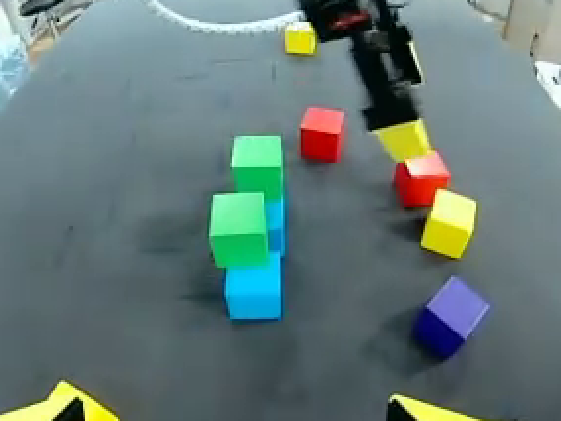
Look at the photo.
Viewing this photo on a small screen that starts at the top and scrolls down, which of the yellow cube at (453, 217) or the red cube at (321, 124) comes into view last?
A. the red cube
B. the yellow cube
B. the yellow cube
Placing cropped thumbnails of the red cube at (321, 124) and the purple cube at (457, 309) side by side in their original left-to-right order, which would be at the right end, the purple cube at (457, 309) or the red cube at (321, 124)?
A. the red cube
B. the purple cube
B. the purple cube
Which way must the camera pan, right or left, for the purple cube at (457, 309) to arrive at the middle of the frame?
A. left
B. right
B. right
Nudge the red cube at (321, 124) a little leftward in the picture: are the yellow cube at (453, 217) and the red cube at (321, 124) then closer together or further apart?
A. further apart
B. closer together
A. further apart
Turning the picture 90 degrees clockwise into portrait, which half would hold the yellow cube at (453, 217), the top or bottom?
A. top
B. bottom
B. bottom
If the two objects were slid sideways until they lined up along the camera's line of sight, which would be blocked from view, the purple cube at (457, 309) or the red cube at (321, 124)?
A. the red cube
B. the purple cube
A. the red cube
